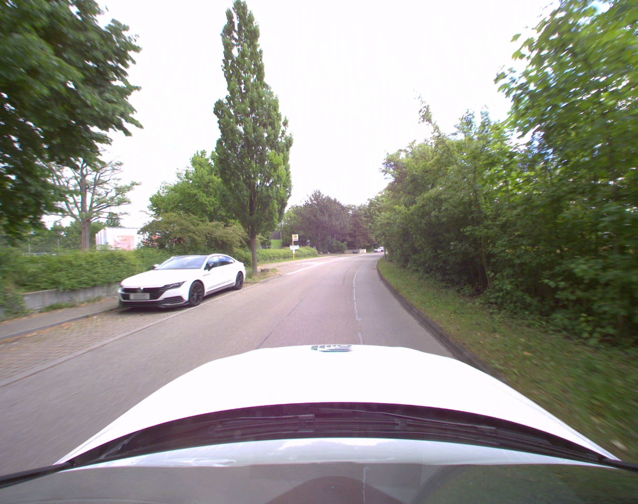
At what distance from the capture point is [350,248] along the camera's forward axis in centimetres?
7441

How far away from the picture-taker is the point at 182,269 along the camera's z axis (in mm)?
7240

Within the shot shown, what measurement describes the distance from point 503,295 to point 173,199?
1102 inches

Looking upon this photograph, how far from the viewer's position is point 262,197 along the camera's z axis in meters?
12.6

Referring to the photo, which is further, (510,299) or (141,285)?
(141,285)

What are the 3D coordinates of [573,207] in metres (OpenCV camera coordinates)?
(3.58, -0.62, 3.40)

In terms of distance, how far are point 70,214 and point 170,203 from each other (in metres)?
17.9

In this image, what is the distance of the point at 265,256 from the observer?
94.5 ft

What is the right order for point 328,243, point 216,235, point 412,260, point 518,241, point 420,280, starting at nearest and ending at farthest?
1. point 518,241
2. point 420,280
3. point 412,260
4. point 216,235
5. point 328,243

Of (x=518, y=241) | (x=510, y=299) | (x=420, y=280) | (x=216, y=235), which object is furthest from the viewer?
(x=216, y=235)

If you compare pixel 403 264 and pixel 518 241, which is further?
pixel 403 264

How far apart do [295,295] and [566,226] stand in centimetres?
687

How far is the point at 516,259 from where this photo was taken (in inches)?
189

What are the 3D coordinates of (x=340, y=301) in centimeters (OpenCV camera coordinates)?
(65, 145, 753)

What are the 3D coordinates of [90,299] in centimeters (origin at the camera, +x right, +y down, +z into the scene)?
(-661, 135, 755)

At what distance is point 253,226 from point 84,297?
7478 millimetres

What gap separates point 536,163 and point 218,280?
8.42 metres

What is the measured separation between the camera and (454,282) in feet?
28.0

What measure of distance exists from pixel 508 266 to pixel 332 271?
12.4m

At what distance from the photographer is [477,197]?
5.99 m

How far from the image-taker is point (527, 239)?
16.1ft

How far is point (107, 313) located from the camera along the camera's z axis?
638 centimetres

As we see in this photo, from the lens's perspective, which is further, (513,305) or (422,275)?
(422,275)
